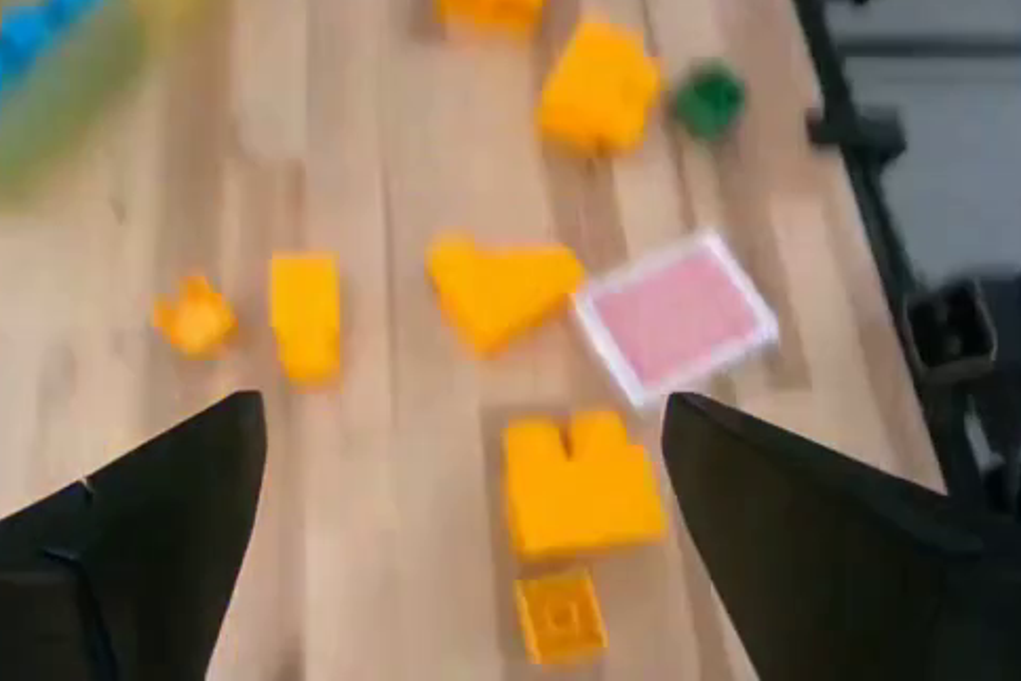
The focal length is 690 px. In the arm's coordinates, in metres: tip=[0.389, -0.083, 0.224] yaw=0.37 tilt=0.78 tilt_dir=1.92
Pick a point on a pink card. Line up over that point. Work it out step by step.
Pink card: pixel (676, 317)
Going straight down, the gripper lands at: (428, 556)
Gap right in the picture ≈ 0.128 m
Gap up in the picture ≈ 0.114 m
Picture right, in the arm's axes = (cos(yaw), sin(yaw)) = (cos(0.37), sin(0.37)) = (0.932, 0.362)
Picture up, in the arm's axes = (-sin(yaw), cos(yaw)) = (-0.362, 0.932)
Move = gap right * picture right + gap up * picture up = 0.128 * (0.932, 0.362) + 0.114 * (-0.362, 0.932) = (0.078, 0.153) m
Goal = tip + move = (0.389, -0.083) + (0.078, 0.153) = (0.467, 0.070) m
Length of the move = sqrt(0.078^2 + 0.153^2) = 0.172 m
Lined up already (within 0.02 m)? 0.172 >= 0.02, so no
